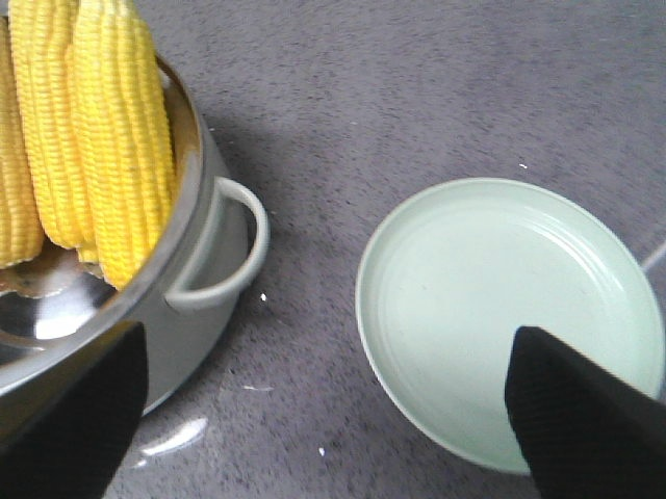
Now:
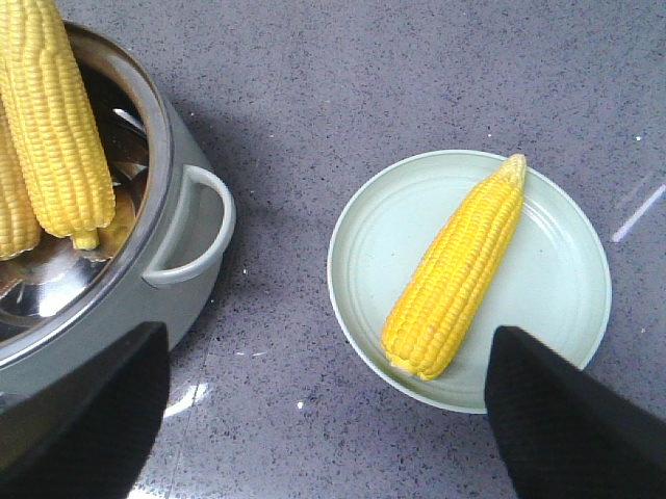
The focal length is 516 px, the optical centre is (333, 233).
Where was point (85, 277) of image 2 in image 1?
[94, 295]
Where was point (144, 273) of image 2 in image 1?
[167, 295]
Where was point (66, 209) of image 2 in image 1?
[78, 221]
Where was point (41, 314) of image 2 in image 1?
[42, 335]
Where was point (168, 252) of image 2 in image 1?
[193, 272]
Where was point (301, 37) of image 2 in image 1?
[326, 58]
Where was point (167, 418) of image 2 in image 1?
[172, 458]
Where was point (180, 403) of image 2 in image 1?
[189, 443]
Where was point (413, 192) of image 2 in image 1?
[446, 221]
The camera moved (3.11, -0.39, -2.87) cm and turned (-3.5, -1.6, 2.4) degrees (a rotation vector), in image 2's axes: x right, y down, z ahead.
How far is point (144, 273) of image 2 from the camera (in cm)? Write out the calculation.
Match in image 1: (167, 295)
Lens distortion: small
Corrected for the turn = (167, 295) rotated by (3.5, 1.6, -2.4) degrees = (186, 269)
Disparity in x = 186 - 144 = 42 px
Pixels from centre = 186 - 333 = -147 px
Depth = (focal length * move right - pixels from centre * move ahead) / disparity = (516 * 3.11 - (-147) * (-2.87)) / 42 = (1604.76 - 421.89) / 42 = 1182.87 / 42 = 28.2 cm
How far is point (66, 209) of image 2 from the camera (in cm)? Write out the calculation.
Match in image 1: (78, 221)
Lens distortion: small
Corrected for the turn = (78, 221) rotated by (3.5, 1.6, -2.4) degrees = (94, 200)
Disparity in x = 94 - 66 = 28 px
Pixels from centre = 94 - 333 = -239 px
Depth = (focal length * move right - pixels from centre * move ahead) / disparity = (516 * 3.11 - (-239) * (-2.87)) / 28 = (1604.76 - 685.93) / 28 = 918.83 / 28 = 32.8 cm
